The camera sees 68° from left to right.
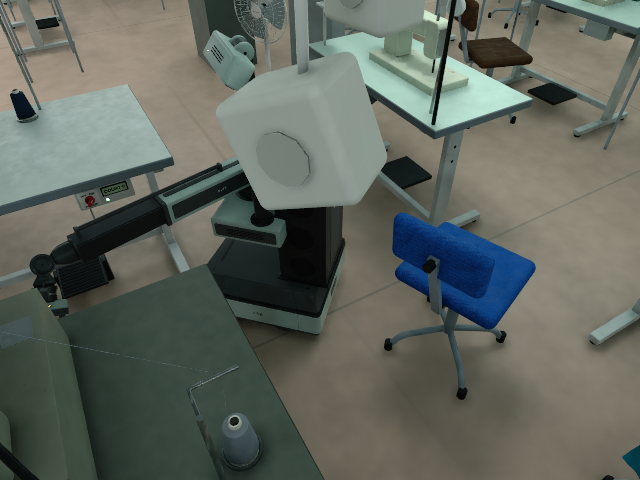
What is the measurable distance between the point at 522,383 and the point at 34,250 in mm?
2508

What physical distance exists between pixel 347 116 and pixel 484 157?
3112 mm

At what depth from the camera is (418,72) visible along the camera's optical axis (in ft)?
7.290

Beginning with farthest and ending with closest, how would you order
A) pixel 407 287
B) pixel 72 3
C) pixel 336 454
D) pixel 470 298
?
pixel 72 3, pixel 407 287, pixel 336 454, pixel 470 298

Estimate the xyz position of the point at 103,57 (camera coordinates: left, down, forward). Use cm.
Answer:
(206.4, -174.0, 450.1)

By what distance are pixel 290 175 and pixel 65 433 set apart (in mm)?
782

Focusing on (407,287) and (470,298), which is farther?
(407,287)

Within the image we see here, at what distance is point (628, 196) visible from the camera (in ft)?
9.306

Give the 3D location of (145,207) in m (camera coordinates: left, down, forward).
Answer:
(0.592, -0.110, 1.602)

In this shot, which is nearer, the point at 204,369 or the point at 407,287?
the point at 204,369

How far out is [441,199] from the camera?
2385mm

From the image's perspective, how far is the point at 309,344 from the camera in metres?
2.087

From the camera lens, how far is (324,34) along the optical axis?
254.4cm

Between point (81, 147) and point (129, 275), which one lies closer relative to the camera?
point (81, 147)

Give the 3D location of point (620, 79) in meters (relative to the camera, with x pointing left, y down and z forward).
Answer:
(-2.029, -1.084, 3.187)

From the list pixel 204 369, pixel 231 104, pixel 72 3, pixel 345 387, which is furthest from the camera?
pixel 72 3

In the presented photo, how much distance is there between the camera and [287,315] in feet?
6.627

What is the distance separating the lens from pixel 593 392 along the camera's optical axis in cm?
190.3

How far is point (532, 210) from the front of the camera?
9.023ft

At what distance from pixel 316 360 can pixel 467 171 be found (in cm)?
170.2

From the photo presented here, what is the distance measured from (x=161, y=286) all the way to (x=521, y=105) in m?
1.699

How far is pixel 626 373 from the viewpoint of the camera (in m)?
1.964

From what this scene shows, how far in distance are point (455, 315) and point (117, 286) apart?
1.620 meters
